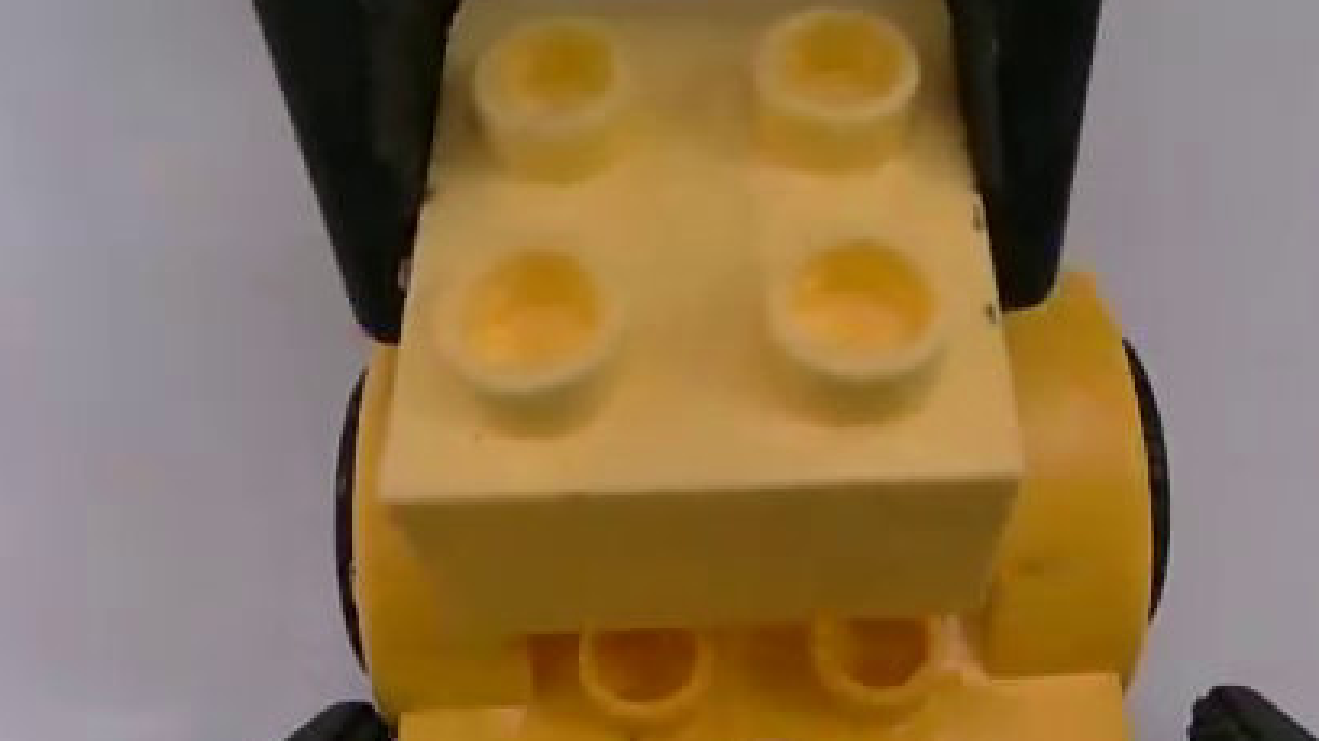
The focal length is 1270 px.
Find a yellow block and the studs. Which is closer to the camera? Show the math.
Yellow block: at (712, 461), depth ≈ 6.3 cm
Studs: at (641, 674), depth ≈ 8.3 cm
Compare the depths: 6.3 < 8.3
Answer: yellow block
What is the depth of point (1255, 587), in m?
0.114
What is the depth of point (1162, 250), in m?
0.136
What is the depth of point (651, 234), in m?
0.070
